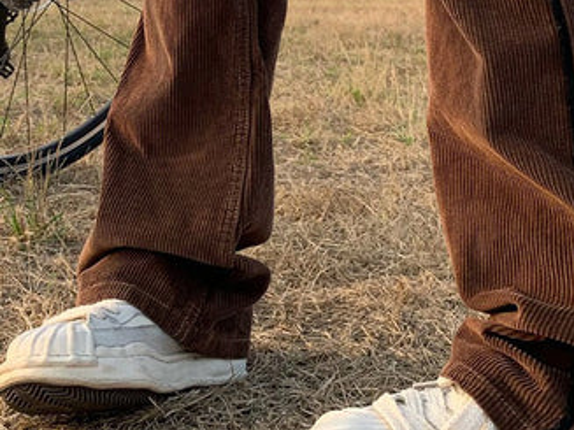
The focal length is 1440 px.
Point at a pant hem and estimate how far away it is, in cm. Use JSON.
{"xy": [169, 320], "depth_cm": 133.4}
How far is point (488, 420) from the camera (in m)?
1.105
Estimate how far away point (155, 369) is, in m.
1.331
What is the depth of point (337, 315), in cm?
166.5
